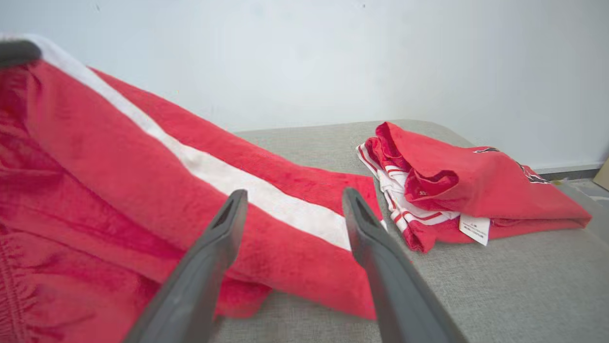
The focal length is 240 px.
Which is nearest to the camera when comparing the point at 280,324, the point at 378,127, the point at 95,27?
the point at 280,324

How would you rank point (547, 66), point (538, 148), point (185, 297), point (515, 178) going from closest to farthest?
point (185, 297)
point (515, 178)
point (547, 66)
point (538, 148)

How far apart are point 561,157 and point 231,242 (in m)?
1.165

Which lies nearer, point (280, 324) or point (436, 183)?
point (280, 324)

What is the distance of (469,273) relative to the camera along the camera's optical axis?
0.194 meters

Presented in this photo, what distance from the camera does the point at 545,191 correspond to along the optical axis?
9.87 inches

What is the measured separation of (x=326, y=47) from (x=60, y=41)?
0.599 metres

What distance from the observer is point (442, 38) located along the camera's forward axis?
1.844 feet

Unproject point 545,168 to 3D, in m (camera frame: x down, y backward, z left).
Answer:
(-0.012, -0.811, -0.849)

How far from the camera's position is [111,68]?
21.02 inches

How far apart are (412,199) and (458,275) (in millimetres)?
72

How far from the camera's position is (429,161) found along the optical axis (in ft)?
0.811

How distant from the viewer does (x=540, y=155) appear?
0.782 m

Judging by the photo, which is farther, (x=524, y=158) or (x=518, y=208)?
(x=524, y=158)

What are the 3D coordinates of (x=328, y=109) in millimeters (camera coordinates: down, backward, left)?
(-164, -637, -66)

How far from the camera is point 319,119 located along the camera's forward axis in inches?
25.55

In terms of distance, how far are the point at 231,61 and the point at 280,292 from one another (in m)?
0.530

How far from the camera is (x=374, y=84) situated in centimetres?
61.0

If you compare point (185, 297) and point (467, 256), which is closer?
point (185, 297)

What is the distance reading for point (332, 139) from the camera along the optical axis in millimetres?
400

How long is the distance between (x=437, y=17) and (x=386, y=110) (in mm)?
235

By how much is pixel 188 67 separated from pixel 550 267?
68.4 cm

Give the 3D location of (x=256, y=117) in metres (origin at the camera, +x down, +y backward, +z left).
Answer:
(-0.144, -0.631, 0.128)
